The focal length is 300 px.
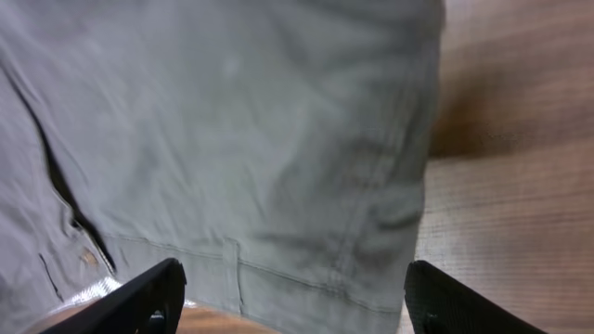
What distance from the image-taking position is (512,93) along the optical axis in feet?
0.356

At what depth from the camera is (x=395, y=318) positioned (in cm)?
15.5

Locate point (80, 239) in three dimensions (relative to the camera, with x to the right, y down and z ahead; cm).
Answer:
(-17.1, 5.9, 23.8)

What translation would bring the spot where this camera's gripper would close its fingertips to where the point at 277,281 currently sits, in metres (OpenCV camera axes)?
(-0.010, 0.033, 0.081)

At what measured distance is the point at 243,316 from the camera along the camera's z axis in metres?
0.199

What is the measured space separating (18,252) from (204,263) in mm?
217

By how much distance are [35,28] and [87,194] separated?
110 millimetres

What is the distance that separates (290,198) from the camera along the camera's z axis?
156 mm

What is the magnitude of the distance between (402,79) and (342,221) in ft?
0.233

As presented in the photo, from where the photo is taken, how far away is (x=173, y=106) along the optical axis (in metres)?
0.164

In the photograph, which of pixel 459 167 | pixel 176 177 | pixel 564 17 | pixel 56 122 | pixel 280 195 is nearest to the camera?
pixel 564 17

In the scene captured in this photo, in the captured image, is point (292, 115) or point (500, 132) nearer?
point (500, 132)

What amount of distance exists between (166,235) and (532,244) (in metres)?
0.199

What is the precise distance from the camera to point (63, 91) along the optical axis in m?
0.190

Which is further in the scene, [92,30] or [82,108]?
[82,108]

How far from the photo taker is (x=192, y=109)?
16.0 centimetres

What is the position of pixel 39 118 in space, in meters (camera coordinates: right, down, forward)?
(-0.177, -0.033, 0.207)

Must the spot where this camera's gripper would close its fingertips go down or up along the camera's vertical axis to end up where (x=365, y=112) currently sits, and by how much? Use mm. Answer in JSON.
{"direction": "up", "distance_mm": 58}

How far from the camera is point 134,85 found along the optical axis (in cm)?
16.9

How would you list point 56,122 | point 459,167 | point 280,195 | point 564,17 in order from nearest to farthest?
point 564,17, point 459,167, point 280,195, point 56,122

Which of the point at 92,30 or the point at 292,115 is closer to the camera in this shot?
the point at 292,115

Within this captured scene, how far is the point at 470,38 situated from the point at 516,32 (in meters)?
0.014

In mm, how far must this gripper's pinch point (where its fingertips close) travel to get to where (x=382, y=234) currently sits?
65

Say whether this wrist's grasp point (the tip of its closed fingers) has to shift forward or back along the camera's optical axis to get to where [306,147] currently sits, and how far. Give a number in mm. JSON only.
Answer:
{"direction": "forward", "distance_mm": 49}

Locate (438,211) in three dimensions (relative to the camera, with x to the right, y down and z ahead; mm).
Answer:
(63, 20, 131)

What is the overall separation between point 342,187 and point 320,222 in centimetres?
2.3

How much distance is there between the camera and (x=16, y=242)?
27.5cm
